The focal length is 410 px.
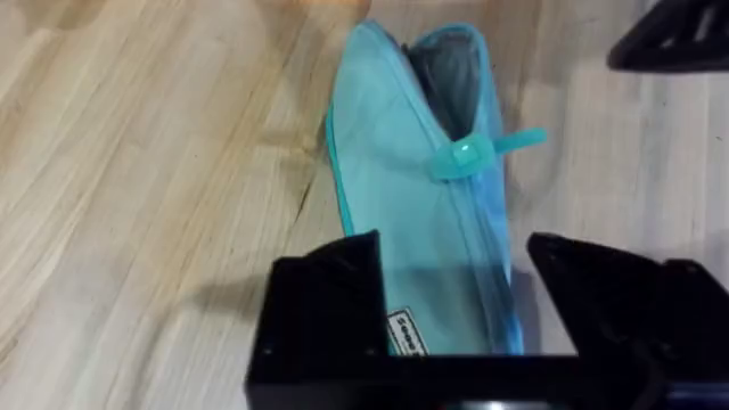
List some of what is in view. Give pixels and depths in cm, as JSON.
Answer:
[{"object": "bag", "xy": [427, 205], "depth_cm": 20.8}]

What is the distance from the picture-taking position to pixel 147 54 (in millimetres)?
315

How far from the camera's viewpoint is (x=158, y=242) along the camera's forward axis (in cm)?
27.4

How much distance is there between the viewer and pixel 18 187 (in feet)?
0.92

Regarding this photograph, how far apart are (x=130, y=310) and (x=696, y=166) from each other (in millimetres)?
414

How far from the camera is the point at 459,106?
240 millimetres

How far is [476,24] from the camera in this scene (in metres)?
0.34

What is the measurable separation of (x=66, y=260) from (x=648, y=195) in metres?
0.41

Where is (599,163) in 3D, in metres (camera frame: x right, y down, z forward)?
(0.178, -0.034, 0.310)

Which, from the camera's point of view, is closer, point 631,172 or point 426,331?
point 426,331

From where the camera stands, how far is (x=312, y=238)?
0.28m

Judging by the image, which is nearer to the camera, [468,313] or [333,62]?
[468,313]

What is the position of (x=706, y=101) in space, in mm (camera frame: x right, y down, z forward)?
(276, -86, 331)

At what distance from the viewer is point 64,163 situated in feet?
0.94

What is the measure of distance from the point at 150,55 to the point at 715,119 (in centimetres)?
44.2

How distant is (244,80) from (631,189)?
299mm

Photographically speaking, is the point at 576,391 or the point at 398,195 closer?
the point at 576,391

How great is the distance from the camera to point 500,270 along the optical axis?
0.19 meters
